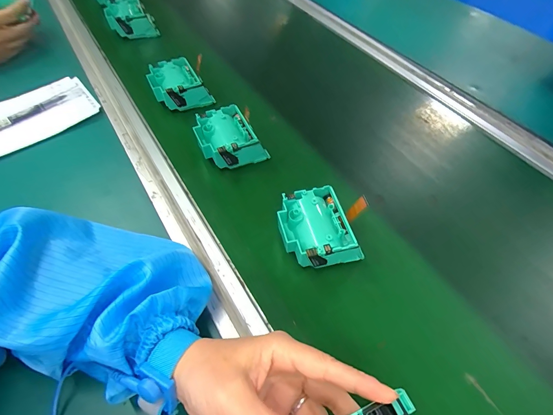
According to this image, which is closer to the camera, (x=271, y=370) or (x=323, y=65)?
(x=271, y=370)

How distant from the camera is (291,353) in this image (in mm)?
195

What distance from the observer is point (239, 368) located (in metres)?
0.185

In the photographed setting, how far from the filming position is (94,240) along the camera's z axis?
29.0 cm

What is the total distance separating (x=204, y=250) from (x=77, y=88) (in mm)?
361

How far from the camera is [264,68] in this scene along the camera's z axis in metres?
1.256

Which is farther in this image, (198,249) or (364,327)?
(198,249)

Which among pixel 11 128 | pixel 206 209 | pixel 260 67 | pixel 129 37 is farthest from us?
pixel 260 67

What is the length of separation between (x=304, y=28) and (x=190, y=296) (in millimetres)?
1119

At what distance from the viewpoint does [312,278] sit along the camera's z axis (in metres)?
0.311

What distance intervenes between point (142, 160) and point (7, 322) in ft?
0.775

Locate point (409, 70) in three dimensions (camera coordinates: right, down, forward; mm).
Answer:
(224, -230, 525)

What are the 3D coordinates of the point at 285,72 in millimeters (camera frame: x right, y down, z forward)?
(38, -554, 1277)

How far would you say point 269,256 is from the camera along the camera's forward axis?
32.5 centimetres

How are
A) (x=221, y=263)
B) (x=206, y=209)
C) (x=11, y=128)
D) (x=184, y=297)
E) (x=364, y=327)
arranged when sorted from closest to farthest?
(x=184, y=297), (x=364, y=327), (x=221, y=263), (x=206, y=209), (x=11, y=128)

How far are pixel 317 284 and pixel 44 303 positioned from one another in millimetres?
225

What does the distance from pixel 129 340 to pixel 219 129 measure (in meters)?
0.257

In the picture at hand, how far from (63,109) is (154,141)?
0.513ft

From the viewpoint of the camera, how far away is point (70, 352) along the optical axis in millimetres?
217

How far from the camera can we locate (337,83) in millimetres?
1300

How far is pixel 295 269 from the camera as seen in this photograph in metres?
0.315

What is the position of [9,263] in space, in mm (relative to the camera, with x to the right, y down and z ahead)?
(-189, 39, 220)

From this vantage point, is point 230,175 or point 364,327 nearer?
point 364,327
